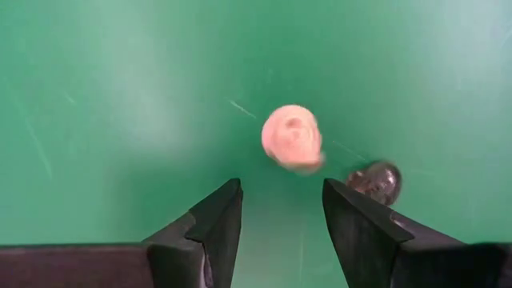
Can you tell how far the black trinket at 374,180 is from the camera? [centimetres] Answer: 12 cm
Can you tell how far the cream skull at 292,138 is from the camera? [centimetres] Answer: 12 cm
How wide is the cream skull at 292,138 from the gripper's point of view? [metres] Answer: 0.03 m
